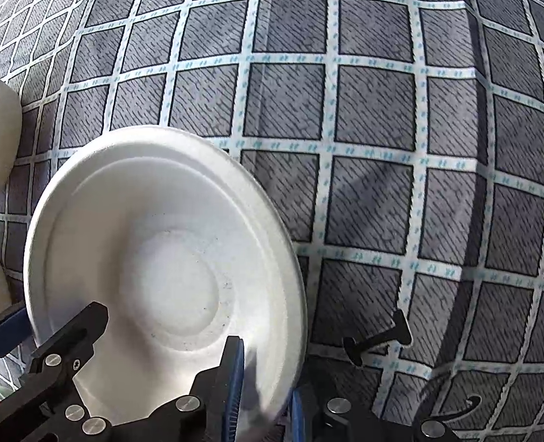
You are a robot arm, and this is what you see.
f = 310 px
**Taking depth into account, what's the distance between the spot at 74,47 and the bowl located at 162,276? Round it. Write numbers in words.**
Eight inches

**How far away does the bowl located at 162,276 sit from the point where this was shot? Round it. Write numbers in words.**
Five inches

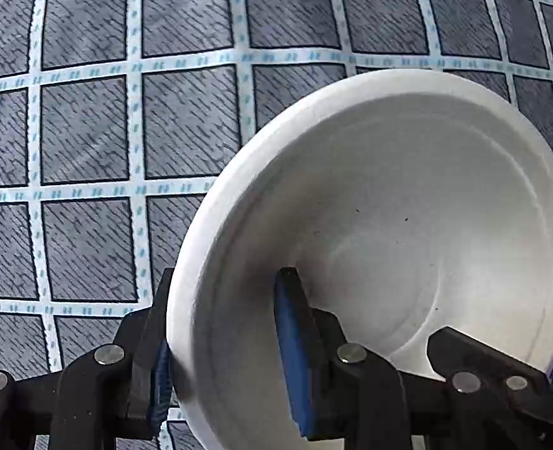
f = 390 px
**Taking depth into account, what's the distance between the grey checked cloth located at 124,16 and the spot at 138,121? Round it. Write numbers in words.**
Two inches

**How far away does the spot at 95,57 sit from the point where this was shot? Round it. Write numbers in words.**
Six inches

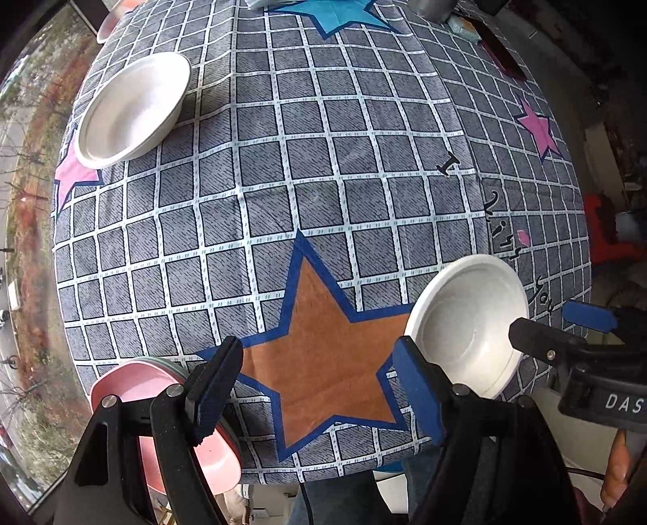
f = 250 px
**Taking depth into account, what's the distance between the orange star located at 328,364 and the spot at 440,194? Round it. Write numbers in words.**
Seven inches

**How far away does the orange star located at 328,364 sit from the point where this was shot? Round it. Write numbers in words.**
Eight inches

